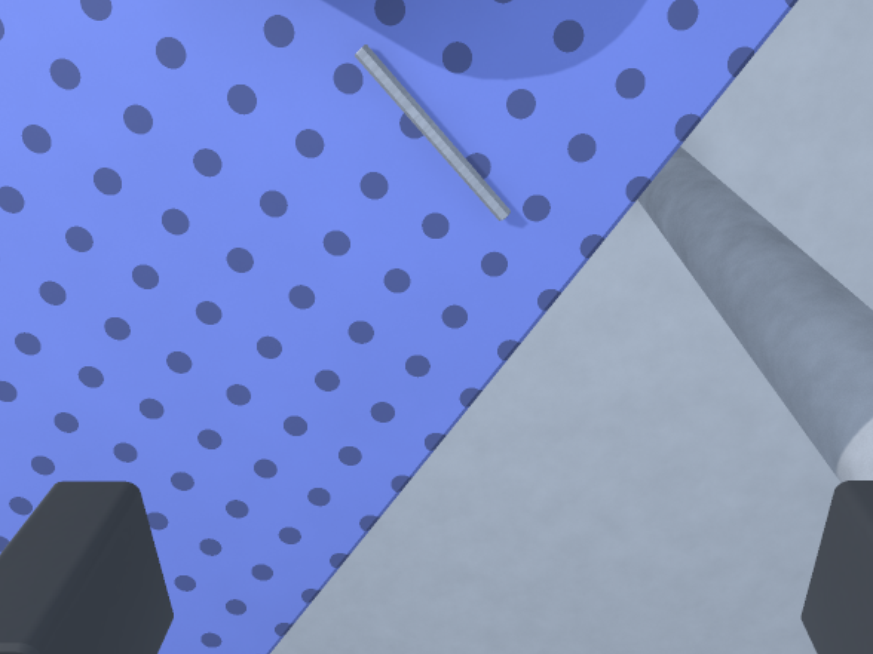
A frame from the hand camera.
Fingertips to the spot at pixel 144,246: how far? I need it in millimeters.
Approximately 208 millimeters.
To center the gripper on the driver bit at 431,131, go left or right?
It's left for the driver bit at 431,131.
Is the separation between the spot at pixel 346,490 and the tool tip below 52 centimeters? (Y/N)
Y.
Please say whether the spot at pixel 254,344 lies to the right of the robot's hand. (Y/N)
N.
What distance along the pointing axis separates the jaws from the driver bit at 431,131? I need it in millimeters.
About 170 millimeters.
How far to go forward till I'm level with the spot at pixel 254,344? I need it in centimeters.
Around 17.1 centimeters forward.
